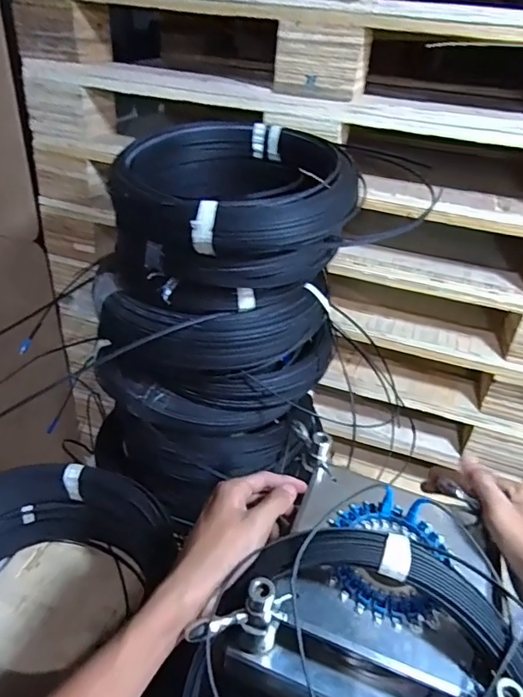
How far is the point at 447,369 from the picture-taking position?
97.1 cm

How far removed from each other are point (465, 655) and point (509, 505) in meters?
0.131

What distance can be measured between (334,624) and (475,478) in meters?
0.191

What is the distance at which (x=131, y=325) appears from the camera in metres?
0.619

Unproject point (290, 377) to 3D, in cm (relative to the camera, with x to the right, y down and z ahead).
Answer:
(3.9, 3.9, 66.7)

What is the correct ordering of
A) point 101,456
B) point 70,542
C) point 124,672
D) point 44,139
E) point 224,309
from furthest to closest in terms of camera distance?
point 44,139 > point 101,456 > point 70,542 > point 224,309 > point 124,672

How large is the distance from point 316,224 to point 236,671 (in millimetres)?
452

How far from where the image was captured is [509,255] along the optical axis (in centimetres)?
85.9

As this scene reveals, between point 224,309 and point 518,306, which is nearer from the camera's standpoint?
point 224,309

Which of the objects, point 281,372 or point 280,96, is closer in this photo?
point 281,372

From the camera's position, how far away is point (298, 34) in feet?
2.285

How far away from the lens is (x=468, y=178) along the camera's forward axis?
2.887ft

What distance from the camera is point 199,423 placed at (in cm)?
67.4

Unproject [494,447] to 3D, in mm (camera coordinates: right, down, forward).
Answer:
(437, 187, 924)

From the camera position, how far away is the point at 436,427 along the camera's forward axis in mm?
1028

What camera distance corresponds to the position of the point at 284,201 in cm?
53.9

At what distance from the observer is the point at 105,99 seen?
0.904 metres

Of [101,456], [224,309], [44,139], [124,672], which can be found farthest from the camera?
[44,139]

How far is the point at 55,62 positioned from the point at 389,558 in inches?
36.62

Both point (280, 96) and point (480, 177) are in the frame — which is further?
point (480, 177)

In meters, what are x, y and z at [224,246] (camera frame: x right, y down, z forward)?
(-0.040, -0.111, 0.536)

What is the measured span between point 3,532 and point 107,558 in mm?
140

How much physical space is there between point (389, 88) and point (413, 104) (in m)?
0.417
